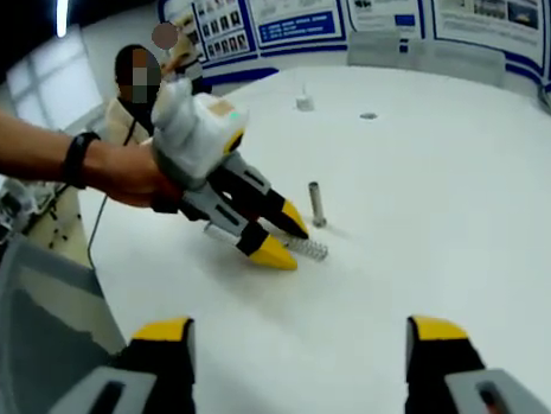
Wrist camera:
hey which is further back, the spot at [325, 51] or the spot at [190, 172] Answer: the spot at [325, 51]
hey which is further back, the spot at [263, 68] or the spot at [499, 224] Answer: the spot at [263, 68]
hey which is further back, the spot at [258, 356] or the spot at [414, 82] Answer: the spot at [414, 82]
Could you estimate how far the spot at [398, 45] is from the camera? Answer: Its depth is about 143.5 centimeters.
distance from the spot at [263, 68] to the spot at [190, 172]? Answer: approx 306.3 centimeters
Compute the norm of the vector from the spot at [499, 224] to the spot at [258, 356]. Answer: It's about 30.6 centimeters.
